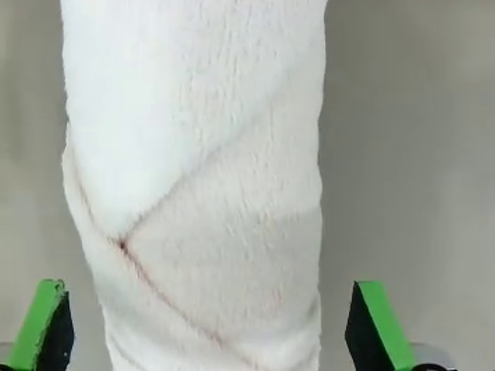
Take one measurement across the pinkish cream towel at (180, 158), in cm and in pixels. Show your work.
Physical span ~ 7.1 cm
Edge pixels: (63, 158), (317, 158)
Span in the image = 317 - 63 = 254 px
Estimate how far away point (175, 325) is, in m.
0.130
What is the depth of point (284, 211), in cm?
12.7
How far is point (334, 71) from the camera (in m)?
0.178
